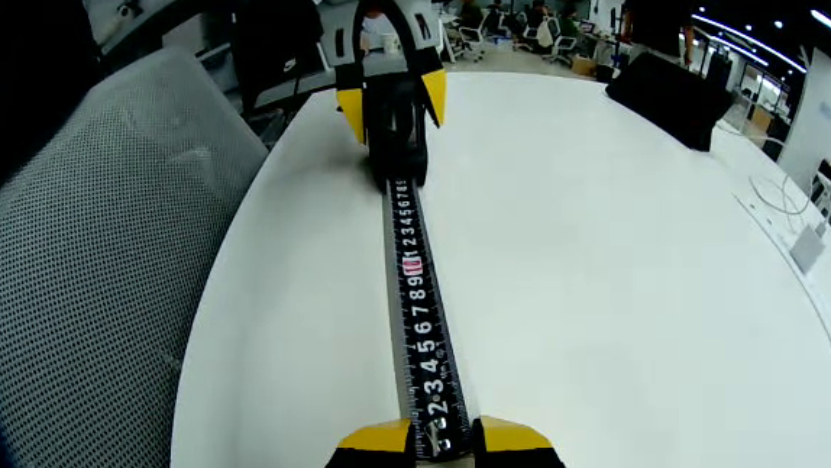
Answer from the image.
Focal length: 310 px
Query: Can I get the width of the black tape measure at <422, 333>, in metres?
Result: 0.025m
